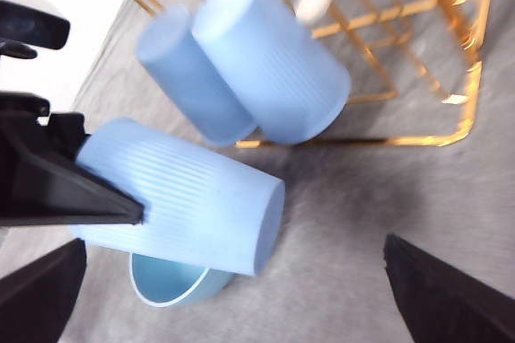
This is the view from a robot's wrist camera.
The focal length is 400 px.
Q1. Is it a move to the right to line the TCP up with the cup at column 184, row 198?
A1. No

Q2. How far the fingers are from the rack at column 471, row 56 (centimetres)? Leave out the unit.
A2. 24.7

Q3. Where do I need to move, side to side and up and down, to be pointing at the bowl at column 165, row 285 (centimetres)? Leave out the unit. Positive means right and up.
A3. -6.3, -17.2

Q4. What's the forward offset of the cup at column 184, row 198 from the fingertips along the tool axis (centimetres)? Leave out the unit.
A4. 7.1

